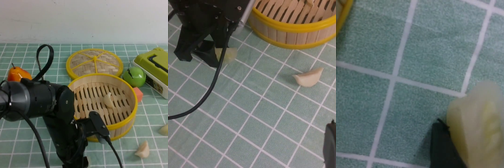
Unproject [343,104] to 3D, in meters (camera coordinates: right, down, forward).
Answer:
(-0.039, 0.011, 0.104)

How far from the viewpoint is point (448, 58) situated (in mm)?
114

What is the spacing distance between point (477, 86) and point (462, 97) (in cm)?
1.0

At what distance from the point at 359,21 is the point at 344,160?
0.074 meters

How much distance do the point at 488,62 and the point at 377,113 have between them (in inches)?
2.60

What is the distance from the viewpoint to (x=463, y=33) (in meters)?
0.113

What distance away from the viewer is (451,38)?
4.40 inches

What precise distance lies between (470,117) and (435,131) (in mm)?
18

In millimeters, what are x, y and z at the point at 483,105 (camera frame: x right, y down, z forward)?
(31, 11, 109)

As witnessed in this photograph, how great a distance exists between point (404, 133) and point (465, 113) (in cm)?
3.5

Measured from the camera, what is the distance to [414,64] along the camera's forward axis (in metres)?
0.110

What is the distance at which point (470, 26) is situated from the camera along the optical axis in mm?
113

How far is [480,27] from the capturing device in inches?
4.51

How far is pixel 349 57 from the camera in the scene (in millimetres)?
100

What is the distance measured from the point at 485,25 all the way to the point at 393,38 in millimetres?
48

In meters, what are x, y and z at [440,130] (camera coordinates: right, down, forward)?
(0.010, 0.023, 0.106)

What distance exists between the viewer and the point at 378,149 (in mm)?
115

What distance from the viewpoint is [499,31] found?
0.387ft
